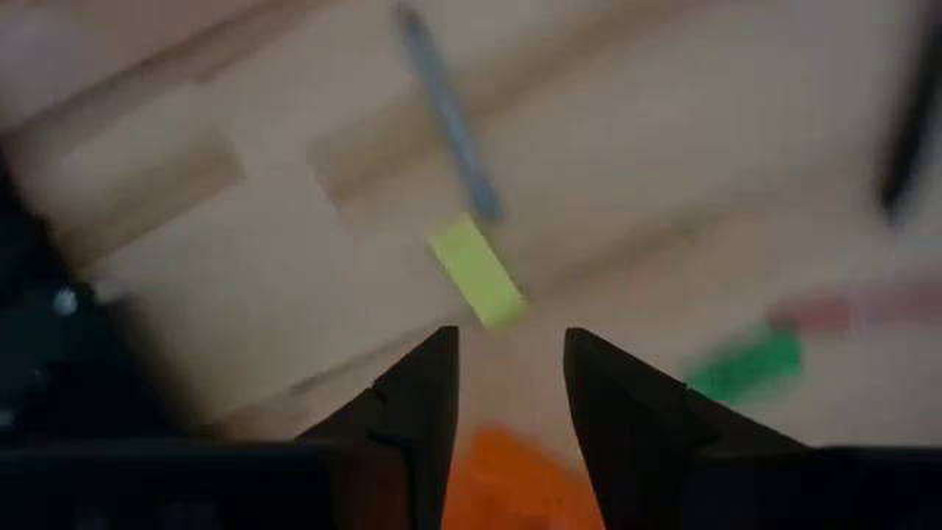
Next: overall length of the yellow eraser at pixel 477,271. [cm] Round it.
5

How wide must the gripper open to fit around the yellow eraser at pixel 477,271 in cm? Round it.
2

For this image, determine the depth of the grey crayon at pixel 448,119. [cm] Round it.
19

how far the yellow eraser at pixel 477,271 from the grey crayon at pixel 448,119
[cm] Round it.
6

